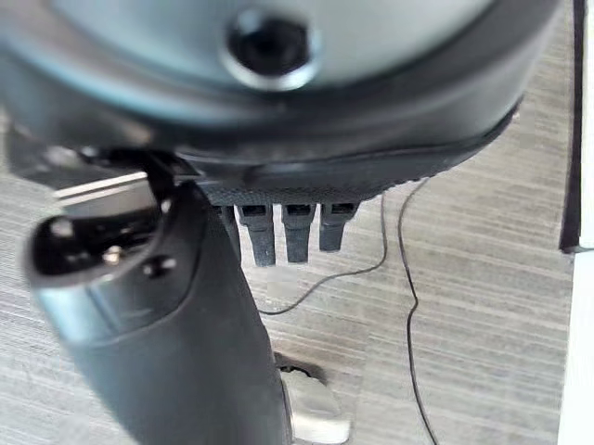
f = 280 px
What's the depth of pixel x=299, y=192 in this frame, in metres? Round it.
0.08 m.
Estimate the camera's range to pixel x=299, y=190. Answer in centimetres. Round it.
8 cm.
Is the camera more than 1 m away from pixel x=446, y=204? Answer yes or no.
No.
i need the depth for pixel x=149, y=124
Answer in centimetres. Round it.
5 cm.
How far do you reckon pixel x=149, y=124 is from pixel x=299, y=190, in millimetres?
43 mm.
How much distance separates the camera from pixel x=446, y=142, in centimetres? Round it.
7 cm.
